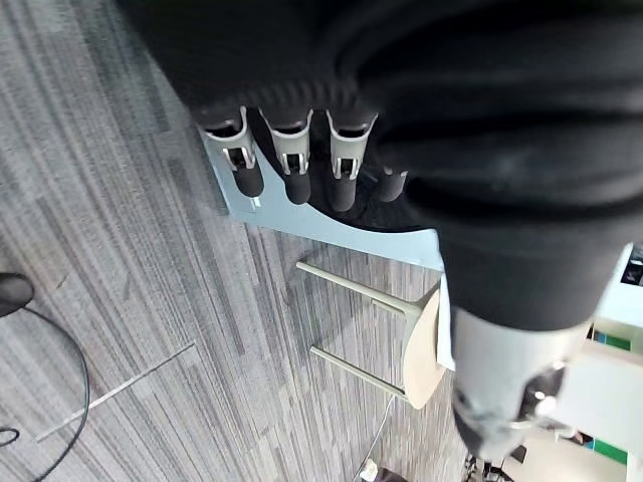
The surface at (282,331) is at a depth of 36.4 inches.
The surface at (156,228) appears at a camera distance of 23.7 inches.
The scene depth at the surface at (99,262) is 21.5 inches.
Seen from the camera, the surface at (416,363) lies at a depth of 30.2 inches.
The camera is separated from the surface at (120,243) by 22.1 inches.
Measured from the camera, the surface at (100,272) is 21.8 inches away.
Looking through the camera, the surface at (271,47) is about 2.2 inches away.
The 3D distance between the surface at (120,243) and the surface at (156,228) comes to 2.6 inches.
